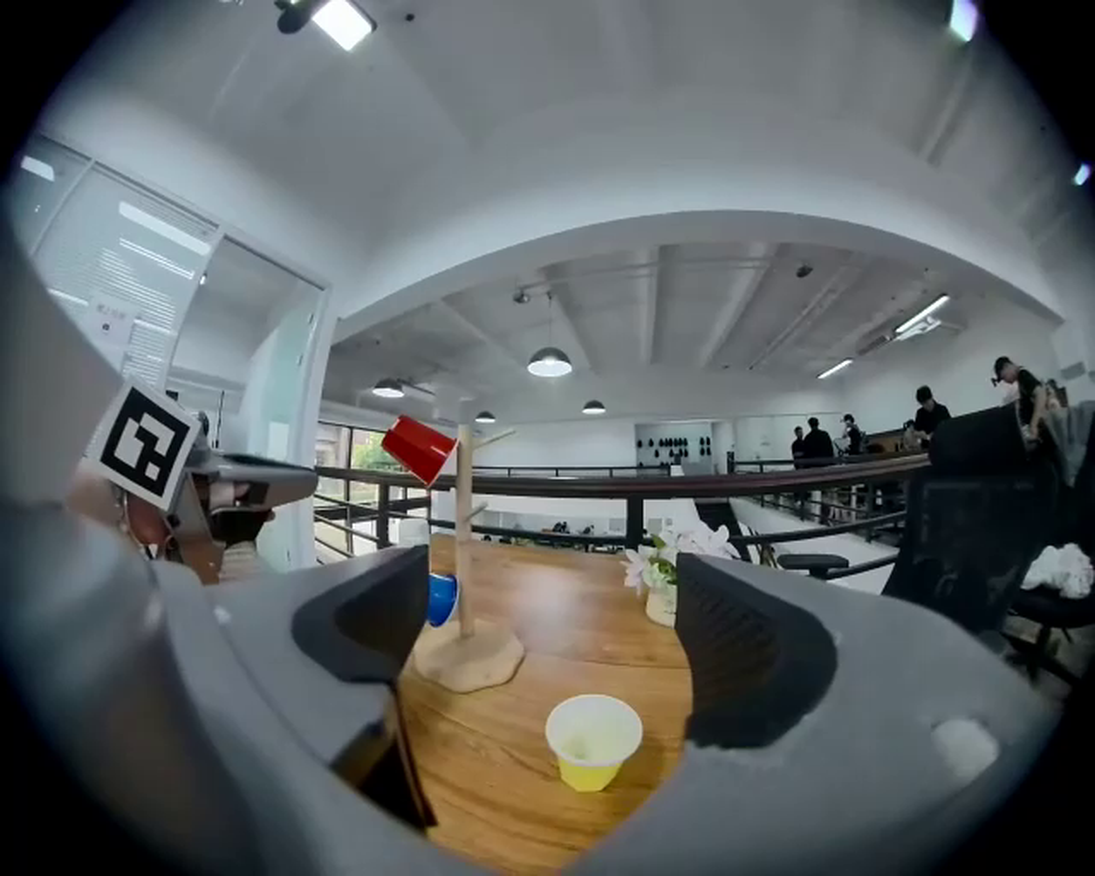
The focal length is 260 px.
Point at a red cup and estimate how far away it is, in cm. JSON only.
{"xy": [413, 442], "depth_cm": 27.5}
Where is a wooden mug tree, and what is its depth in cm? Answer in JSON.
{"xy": [466, 656], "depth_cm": 27.8}
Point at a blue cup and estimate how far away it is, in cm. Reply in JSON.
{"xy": [442, 585], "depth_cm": 27.8}
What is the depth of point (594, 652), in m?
0.304
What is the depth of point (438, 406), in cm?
463.9
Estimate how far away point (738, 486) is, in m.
0.750
